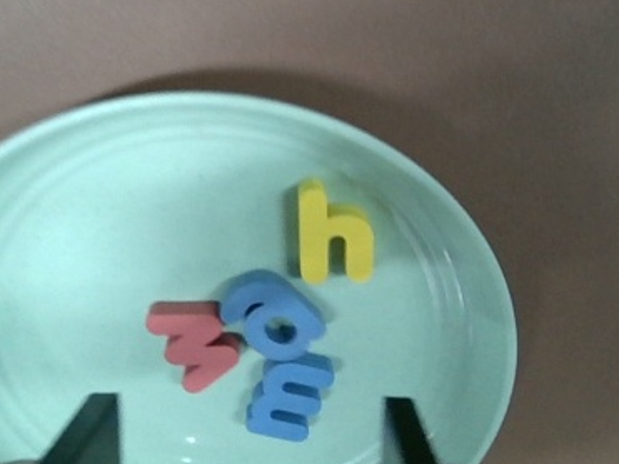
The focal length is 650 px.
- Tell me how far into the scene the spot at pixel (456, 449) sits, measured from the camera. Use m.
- 0.237 m
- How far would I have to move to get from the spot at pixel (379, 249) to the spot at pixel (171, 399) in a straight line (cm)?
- 9.8 cm
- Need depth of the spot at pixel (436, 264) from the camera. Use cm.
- 21.2 cm
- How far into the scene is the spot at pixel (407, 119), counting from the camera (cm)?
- 19.9 cm
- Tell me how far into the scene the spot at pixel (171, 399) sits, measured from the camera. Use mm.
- 244 mm
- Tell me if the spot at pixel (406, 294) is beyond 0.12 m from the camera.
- Yes
